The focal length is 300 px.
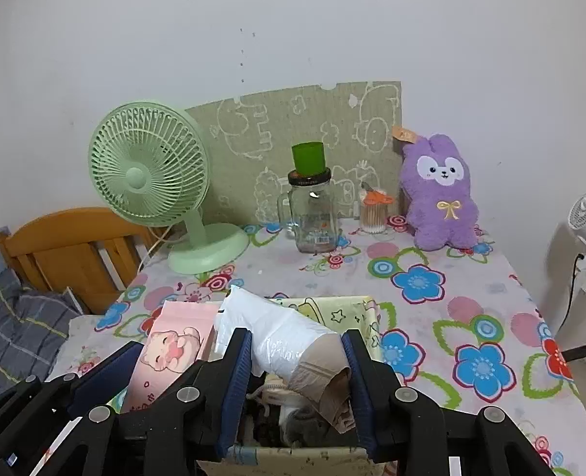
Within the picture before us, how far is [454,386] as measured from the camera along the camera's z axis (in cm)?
25.3

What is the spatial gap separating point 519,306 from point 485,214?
0.320 m

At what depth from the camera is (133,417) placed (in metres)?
0.064

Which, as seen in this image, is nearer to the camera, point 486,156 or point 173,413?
point 173,413

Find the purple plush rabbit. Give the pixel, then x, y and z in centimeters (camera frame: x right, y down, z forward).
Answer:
(440, 192), at (24.7, -8.0, 45.9)

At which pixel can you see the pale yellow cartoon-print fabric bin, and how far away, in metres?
(362, 314), 0.266 metres

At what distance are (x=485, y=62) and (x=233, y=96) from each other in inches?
20.21

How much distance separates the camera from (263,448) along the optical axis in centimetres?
15.3

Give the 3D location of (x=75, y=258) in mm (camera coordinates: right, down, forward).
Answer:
(-696, 49, 771)

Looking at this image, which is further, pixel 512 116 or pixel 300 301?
pixel 512 116

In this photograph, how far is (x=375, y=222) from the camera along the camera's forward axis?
0.549m

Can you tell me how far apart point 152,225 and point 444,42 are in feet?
2.097

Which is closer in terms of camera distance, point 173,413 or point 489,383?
point 173,413

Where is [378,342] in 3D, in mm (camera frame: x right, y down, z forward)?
(67, 80, 216)

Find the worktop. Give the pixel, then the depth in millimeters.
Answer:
(469,318), 329 millimeters

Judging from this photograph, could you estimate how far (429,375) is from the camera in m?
0.273

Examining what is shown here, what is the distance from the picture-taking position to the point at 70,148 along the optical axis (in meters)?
0.621

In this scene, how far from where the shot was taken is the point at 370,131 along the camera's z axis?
54.6 cm

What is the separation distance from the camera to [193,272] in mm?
527

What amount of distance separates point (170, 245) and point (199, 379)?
62.0 cm
